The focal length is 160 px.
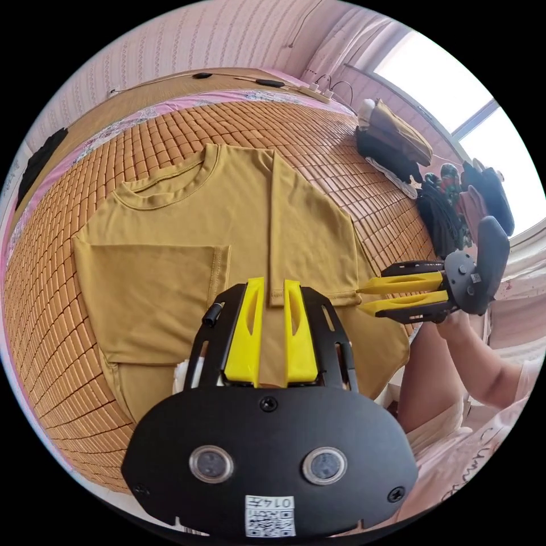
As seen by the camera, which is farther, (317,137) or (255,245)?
(317,137)

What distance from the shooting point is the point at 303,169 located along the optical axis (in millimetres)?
314

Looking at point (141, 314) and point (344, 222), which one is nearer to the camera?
point (141, 314)

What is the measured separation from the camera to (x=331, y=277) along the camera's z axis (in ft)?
0.86

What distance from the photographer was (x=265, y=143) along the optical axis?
1.008 ft

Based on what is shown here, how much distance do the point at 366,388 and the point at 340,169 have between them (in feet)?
1.74

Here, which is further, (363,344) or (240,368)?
(363,344)

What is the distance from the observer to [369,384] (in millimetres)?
242

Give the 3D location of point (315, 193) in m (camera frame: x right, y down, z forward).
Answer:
(0.084, -0.175, 0.298)

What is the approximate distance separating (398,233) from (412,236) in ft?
0.33

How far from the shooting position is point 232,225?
238mm

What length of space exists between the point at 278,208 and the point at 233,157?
0.514 ft

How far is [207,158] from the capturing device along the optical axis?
0.24m

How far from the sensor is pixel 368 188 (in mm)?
374

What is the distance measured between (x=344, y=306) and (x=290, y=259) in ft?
0.40

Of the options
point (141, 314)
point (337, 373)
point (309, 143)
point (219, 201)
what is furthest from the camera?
point (309, 143)

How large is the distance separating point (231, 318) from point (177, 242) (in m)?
0.19

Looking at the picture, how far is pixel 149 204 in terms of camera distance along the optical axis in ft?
0.67

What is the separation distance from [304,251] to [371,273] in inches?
5.98

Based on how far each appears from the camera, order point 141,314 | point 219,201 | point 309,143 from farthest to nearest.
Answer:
point 309,143
point 219,201
point 141,314

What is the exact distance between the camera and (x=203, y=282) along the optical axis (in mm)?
207

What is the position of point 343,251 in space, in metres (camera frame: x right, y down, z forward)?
(0.127, -0.051, 0.279)

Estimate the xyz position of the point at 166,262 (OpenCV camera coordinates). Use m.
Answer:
(-0.155, -0.023, 0.198)
